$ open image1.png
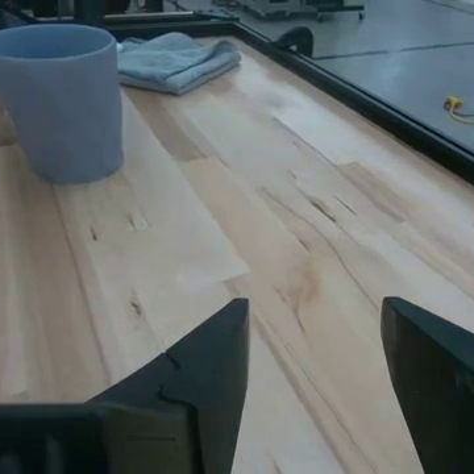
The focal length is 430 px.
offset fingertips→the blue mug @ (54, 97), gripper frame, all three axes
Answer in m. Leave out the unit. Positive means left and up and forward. [+0.160, +0.044, +0.204]
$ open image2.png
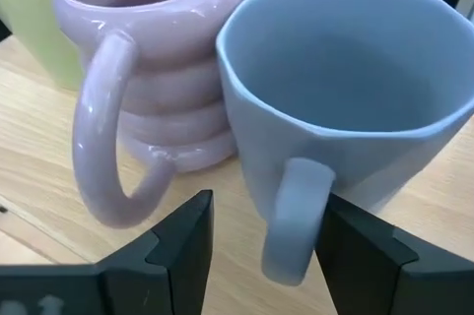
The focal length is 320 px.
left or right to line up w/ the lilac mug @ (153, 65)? left
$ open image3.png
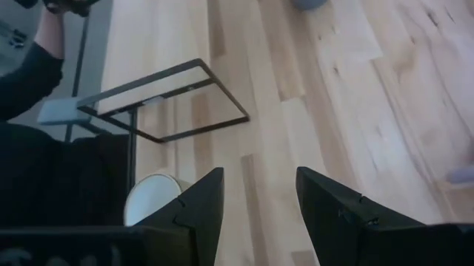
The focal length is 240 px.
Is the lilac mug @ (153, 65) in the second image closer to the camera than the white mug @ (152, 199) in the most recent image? Yes
